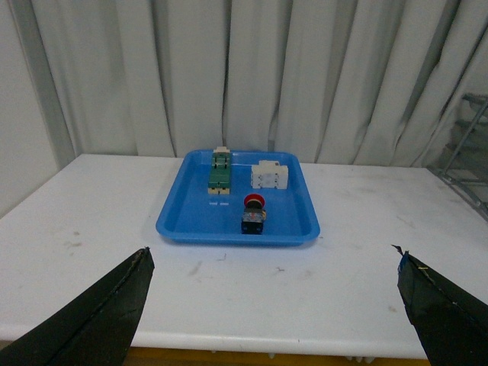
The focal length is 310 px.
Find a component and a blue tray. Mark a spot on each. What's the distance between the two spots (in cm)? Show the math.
Component: at (268, 174), depth ≈ 62.5 cm
Blue tray: at (195, 216), depth ≈ 55.0 cm
Difference in the image plane ≈ 15.9 cm
Depth difference = 62.5 - 55.0 = 7.5 cm
Straight-line distance = sqrt(difference in the image plane^2 + depth difference^2) = sqrt(15.9^2 + 7.5^2) = 17.6 cm
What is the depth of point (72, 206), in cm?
57.3
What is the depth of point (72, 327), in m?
0.065
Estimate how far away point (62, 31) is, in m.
0.583
